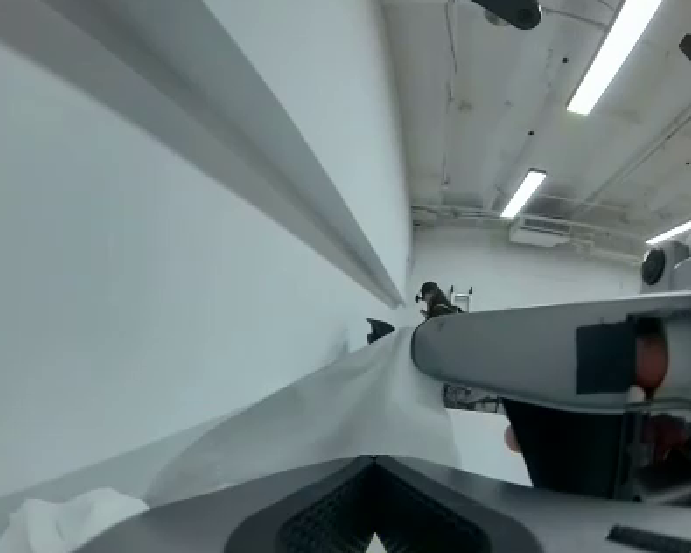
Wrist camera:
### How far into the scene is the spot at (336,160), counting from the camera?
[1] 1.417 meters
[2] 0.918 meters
[2]

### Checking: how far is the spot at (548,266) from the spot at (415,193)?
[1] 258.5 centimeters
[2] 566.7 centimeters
[1]

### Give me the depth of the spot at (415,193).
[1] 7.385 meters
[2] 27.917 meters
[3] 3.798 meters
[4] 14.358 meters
[3]

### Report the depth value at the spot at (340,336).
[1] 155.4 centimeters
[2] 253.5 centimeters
[1]

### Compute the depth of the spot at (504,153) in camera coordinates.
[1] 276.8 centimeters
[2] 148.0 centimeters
[1]

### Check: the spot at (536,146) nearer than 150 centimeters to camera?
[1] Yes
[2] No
[2]

